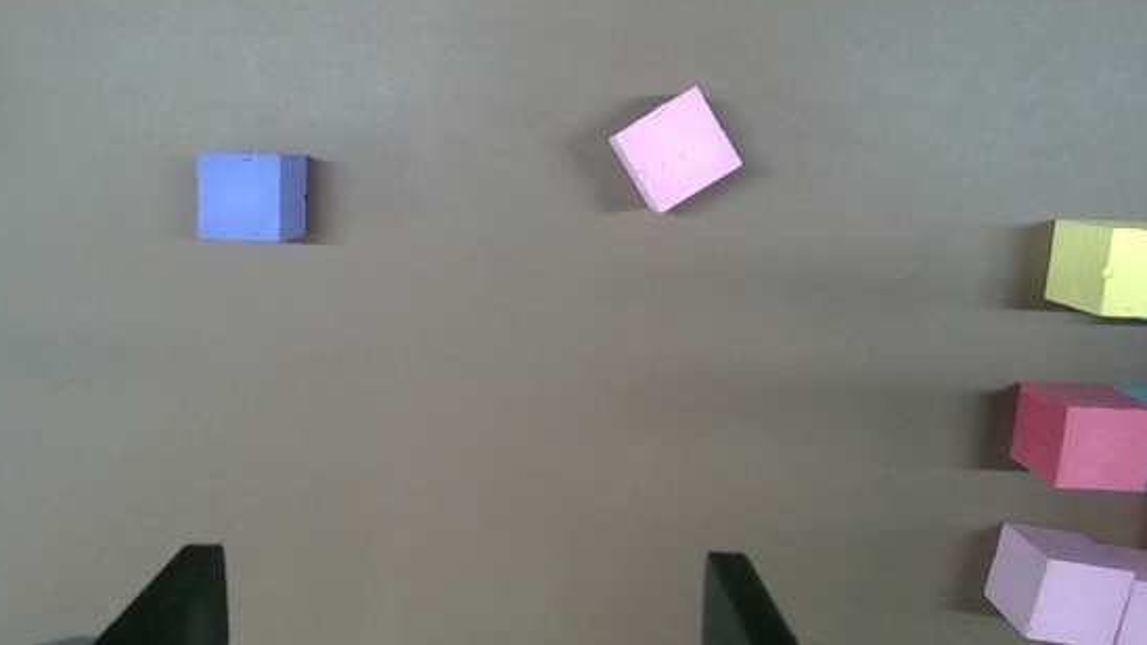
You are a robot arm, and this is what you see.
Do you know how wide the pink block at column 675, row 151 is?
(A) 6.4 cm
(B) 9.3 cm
A

